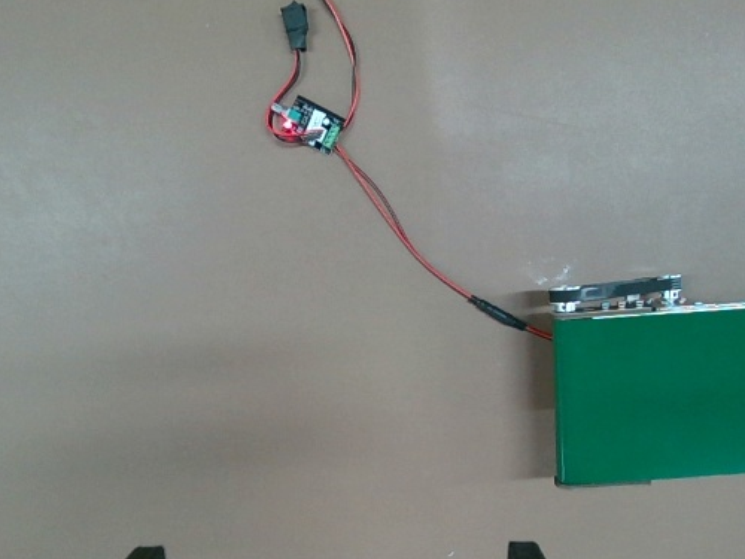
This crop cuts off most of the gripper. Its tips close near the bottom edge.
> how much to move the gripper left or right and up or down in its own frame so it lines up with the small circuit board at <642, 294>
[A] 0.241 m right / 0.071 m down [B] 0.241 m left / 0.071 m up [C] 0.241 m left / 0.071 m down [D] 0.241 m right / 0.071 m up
[D]
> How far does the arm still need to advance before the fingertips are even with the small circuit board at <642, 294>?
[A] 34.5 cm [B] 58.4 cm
[A]
